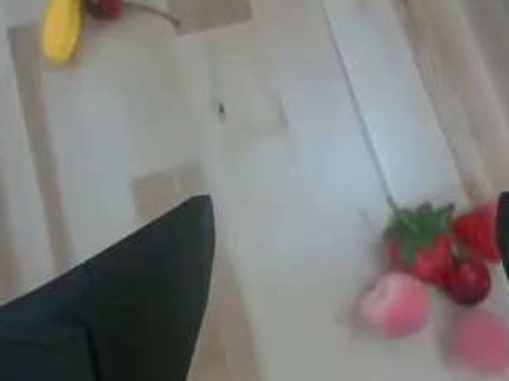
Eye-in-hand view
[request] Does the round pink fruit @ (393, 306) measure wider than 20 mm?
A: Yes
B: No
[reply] A: Yes
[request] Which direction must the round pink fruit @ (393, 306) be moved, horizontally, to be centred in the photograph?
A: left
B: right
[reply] A: left
